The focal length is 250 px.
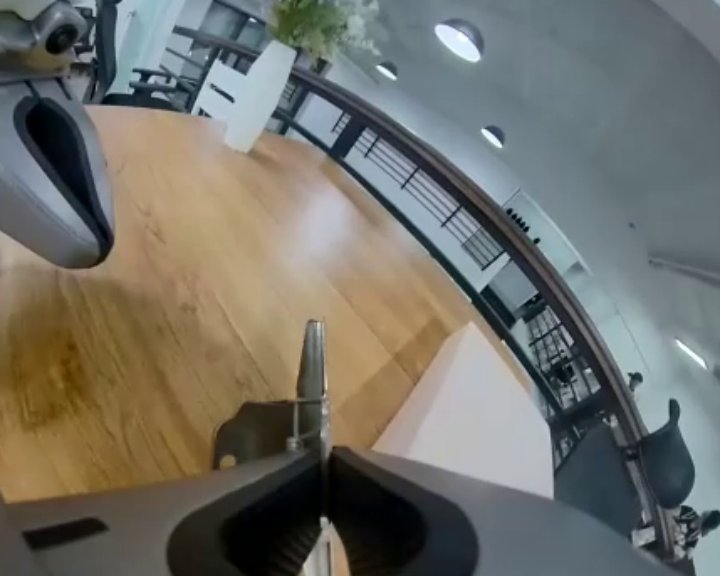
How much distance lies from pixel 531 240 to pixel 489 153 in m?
5.723

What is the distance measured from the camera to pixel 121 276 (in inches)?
6.08

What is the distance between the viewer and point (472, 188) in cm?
73.5

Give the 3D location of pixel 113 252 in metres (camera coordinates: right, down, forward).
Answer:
(-0.209, -0.038, 0.161)

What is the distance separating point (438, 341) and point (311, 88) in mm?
1105

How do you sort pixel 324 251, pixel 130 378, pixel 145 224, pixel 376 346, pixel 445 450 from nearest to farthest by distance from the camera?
1. pixel 130 378
2. pixel 445 450
3. pixel 145 224
4. pixel 376 346
5. pixel 324 251

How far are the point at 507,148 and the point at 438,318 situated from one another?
5881mm

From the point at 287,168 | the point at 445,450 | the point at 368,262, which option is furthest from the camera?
the point at 287,168

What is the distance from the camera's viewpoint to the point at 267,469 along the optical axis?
2.81 inches

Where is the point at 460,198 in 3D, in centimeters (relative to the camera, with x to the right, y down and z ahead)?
(31.0, -27.5, 75.6)

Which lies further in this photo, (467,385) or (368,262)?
(368,262)

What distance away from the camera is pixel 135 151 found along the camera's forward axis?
0.260 m

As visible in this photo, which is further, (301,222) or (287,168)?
(287,168)

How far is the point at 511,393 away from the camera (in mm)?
324

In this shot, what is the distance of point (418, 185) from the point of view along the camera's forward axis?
6082 mm

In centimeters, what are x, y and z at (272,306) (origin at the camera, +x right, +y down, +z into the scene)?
(-8.5, 1.7, 23.9)

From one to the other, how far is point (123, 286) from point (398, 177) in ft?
21.894

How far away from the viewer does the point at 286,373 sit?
0.199 m

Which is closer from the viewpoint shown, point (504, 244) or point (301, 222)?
point (301, 222)

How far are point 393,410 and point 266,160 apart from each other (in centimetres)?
51.5

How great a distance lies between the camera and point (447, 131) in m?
5.269

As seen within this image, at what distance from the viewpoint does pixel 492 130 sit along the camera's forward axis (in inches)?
174.92
